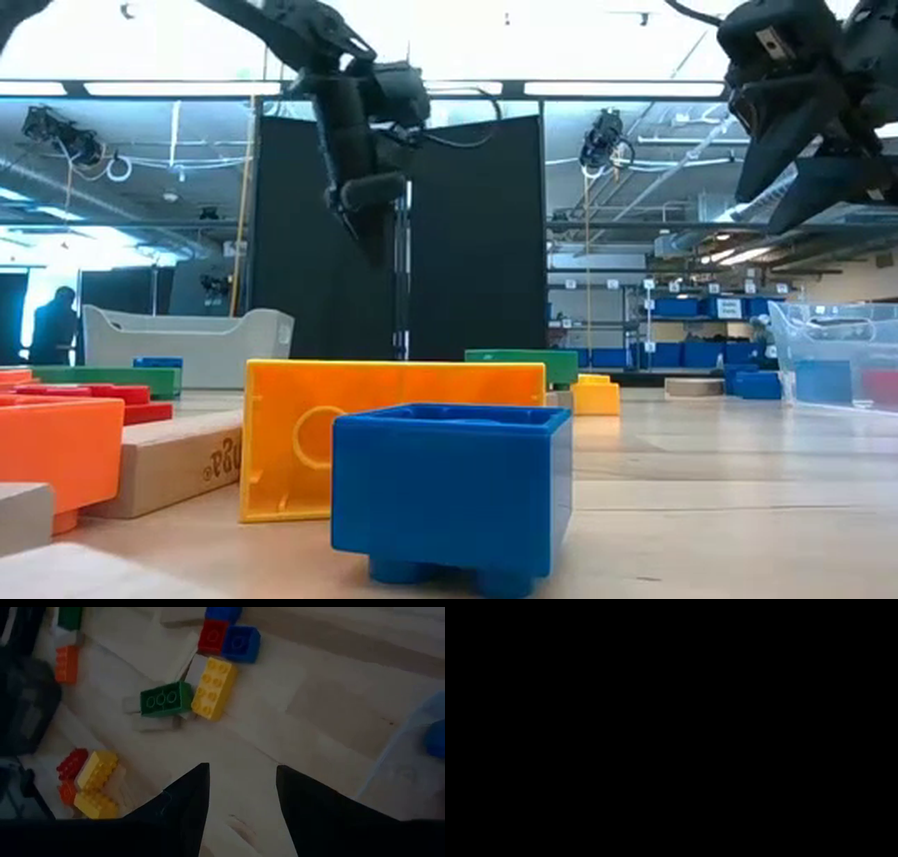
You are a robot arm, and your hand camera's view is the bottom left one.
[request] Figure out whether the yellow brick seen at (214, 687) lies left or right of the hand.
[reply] left
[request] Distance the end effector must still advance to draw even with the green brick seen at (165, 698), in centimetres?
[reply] ~16.2cm
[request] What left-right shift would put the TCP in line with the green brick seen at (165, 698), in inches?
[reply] left: 3.1in
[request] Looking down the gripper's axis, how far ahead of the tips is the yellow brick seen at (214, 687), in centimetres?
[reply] ~15.4cm
